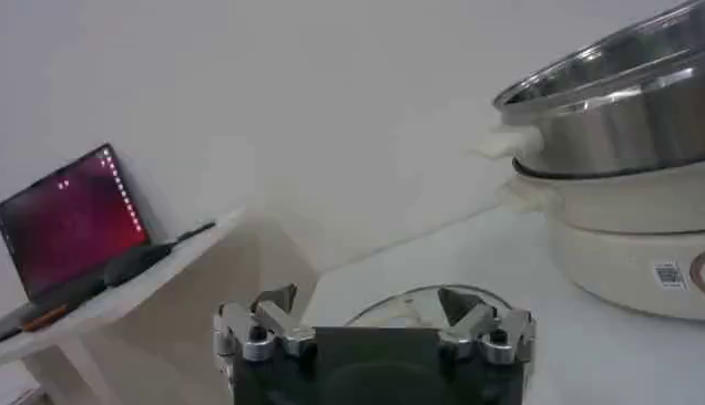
| distant one of the point at (65, 125), the point at (575, 138) | The point at (65, 125) |
| farther target (the point at (675, 356), the point at (496, 169)) | The point at (496, 169) |
| range the point at (649, 301) to the point at (496, 169) | 395 mm |
| depth reading for the point at (649, 301) | 310 mm |
| d_depth(the point at (222, 281), the point at (255, 115)) | 121 mm |
| 3D dist the point at (255, 115) to the point at (675, 356) | 689 mm |
